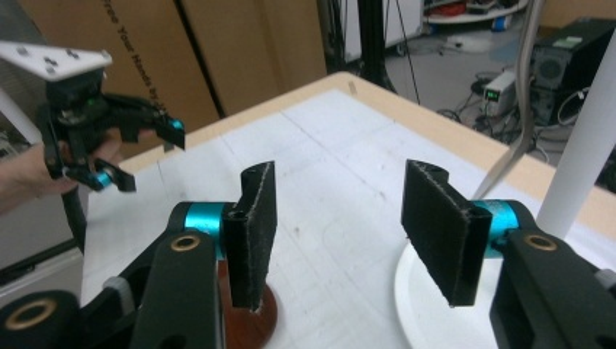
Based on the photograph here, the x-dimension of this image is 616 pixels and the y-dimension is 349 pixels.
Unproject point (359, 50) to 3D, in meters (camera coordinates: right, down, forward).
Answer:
(0.343, -0.827, 2.114)

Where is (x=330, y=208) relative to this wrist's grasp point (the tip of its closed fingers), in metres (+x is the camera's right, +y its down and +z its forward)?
(0.020, 0.039, 0.296)

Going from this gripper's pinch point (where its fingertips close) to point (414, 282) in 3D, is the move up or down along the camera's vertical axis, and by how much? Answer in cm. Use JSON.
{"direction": "down", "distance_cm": 9.7}

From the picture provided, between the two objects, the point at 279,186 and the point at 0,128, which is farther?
the point at 0,128

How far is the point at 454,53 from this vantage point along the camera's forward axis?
2299 mm

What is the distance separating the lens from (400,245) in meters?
0.346

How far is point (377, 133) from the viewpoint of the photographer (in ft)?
1.706

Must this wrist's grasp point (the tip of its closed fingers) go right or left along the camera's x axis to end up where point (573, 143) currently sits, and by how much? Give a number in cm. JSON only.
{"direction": "right", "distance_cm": 13.9}

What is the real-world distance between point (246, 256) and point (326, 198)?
35.5 cm

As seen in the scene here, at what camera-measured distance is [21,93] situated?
221.3 centimetres

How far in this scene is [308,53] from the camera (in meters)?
2.009

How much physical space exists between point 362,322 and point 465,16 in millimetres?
2774

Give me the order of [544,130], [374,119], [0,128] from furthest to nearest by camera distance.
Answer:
1. [0,128]
2. [544,130]
3. [374,119]

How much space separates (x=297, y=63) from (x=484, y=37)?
1.512 m

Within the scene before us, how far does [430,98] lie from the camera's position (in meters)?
1.891

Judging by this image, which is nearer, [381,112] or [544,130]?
[381,112]

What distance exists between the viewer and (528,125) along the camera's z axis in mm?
184

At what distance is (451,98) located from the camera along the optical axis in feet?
6.052

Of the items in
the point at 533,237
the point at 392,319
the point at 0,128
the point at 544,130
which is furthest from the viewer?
the point at 0,128

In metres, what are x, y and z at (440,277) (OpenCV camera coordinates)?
(0.033, 0.026, 0.078)

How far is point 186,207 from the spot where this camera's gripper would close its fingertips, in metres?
0.052

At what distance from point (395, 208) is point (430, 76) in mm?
1976

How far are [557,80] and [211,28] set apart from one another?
1.656 meters

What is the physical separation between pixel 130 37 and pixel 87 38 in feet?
0.603

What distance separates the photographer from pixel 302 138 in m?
0.549

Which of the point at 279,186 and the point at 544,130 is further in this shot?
the point at 544,130

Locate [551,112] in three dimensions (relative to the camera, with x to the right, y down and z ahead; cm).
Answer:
(108.2, -27.1, 139.5)
